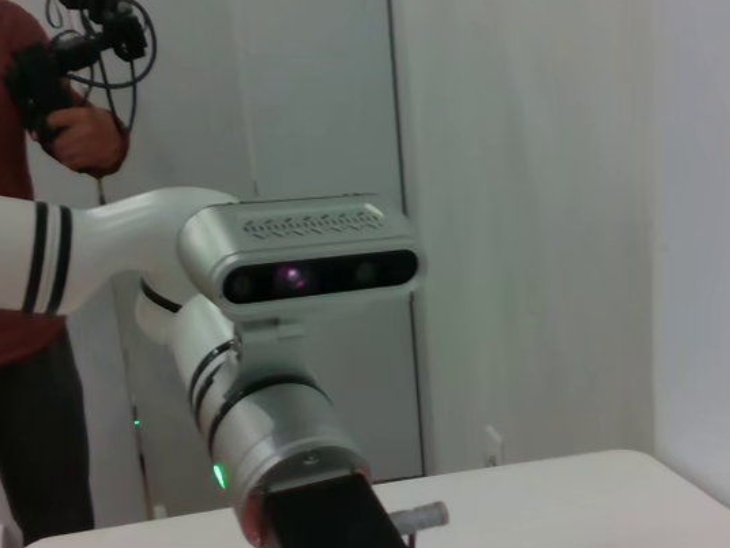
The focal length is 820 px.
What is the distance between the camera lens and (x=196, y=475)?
7.581ft

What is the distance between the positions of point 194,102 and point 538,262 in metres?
1.08

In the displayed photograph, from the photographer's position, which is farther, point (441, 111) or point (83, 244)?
point (441, 111)

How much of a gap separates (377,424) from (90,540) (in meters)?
1.75

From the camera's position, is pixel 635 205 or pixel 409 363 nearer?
pixel 635 205

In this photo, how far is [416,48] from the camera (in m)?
2.04

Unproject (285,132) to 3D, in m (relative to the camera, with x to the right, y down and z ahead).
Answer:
(-0.213, -0.376, 2.201)

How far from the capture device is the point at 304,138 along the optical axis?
221.6cm

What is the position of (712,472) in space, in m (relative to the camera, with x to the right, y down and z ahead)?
(0.313, 0.179, 0.753)

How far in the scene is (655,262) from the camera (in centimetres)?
81.1

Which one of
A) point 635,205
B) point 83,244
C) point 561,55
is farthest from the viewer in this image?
point 561,55

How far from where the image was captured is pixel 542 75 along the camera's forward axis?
1.40 m

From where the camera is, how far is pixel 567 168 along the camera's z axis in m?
1.34

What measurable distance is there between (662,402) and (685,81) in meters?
0.31

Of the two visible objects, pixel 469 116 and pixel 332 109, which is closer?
pixel 469 116

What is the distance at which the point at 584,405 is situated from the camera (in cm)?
136.2

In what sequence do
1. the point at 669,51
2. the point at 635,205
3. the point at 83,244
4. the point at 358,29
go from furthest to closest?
1. the point at 358,29
2. the point at 635,205
3. the point at 669,51
4. the point at 83,244

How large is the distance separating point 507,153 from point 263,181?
84.1 cm

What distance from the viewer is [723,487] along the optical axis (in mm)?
739

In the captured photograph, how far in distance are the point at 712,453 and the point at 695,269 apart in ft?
0.55

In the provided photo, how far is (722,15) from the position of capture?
0.68 meters

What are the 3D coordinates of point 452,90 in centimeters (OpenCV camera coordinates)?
(19.4, -40.4, 182.9)

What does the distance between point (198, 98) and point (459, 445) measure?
1.10 meters
